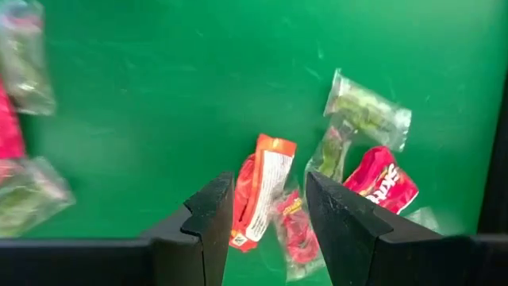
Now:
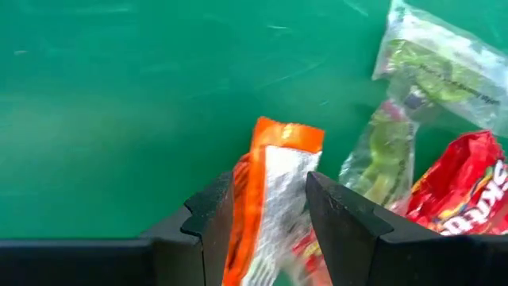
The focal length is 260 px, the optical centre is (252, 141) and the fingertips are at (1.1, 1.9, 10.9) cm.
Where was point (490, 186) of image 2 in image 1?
[386, 177]
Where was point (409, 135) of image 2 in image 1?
[340, 146]
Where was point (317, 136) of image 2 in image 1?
[292, 146]
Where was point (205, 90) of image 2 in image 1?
[228, 117]
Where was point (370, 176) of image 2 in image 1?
[321, 170]
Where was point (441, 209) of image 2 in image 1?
[360, 189]
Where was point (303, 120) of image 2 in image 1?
[284, 136]
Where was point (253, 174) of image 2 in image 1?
[256, 165]
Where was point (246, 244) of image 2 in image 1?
[250, 204]
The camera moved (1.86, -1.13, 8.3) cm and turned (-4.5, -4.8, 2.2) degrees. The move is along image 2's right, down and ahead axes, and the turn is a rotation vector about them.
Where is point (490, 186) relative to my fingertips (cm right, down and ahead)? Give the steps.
Match in image 1: (386, 177)
Lens distortion: small
Corrected for the turn = (386, 177) rotated by (4.5, 4.8, -2.2) degrees = (415, 152)
Shift in x = 415 - 490 = -75 px
Pixels from centre = 415 - 252 = 163 px
Depth = (focal length · move right - pixels from centre · move ahead) / shift = (260 · 1.86 - 163 · 8.3) / (-75) = (483.6 - 1352.9) / (-75) = -869.3 / (-75) = 11.6 cm
Right of the camera ≈ 10.8 cm
Down from the camera ≈ 2.0 cm
Offset = (right, down, depth) - fingertips = (10.8, 2.0, 11.6) - (1.1, 1.9, 10.9) = (9.7, 0.1, 0.7) cm
Between the fingers? no
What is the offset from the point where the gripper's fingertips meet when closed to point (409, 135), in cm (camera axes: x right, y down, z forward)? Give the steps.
Match in image 1: (340, 146)
Lens distortion: small
Corrected for the turn = (340, 146) rotated by (4.5, 4.8, -2.2) degrees = (365, 121)
Shift in x = 365 - 409 = -44 px
Pixels from centre = 365 - 252 = 113 px
Depth = (focal length · move right - pixels from centre · move ahead) / shift = (260 · 1.86 - 113 · 8.3) / (-44) = (483.6 - 937.9) / (-44) = -454.3 / (-44) = 10.3 cm
Right of the camera = (x - centre x) · depth / focal length = (409 - 252) · 10.3 / 260 = 6.2 cm
Down from the camera = (y - centre y) · depth / focal length = (135 - 141) · 10.3 / 260 = -0.2 cm
Offset = (right, down, depth) - fingertips = (6.2, -0.2, 10.3) - (1.1, 1.9, 10.9) = (5.1, -2.1, -0.6) cm
Between the fingers? no
